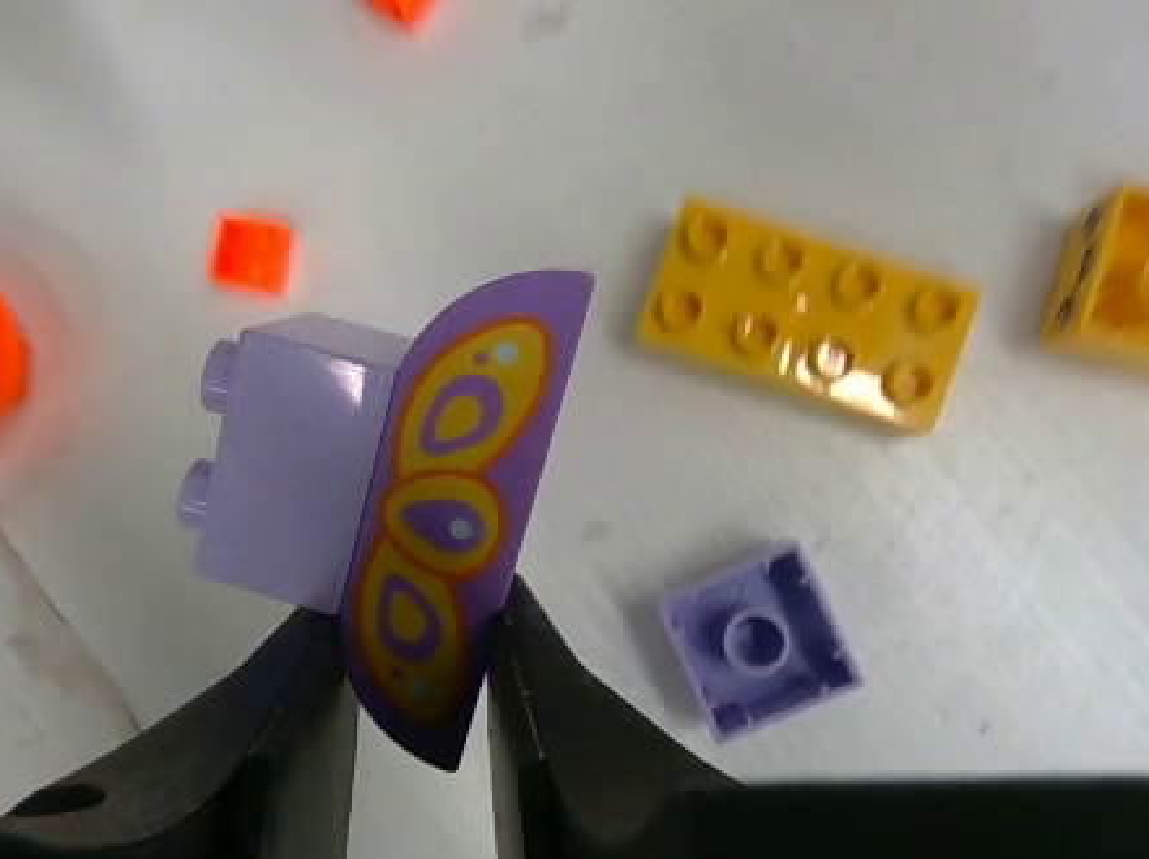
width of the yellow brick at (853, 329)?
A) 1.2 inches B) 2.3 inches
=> A
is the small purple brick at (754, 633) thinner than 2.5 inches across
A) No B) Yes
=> B
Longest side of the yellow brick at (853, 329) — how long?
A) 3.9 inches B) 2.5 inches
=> B
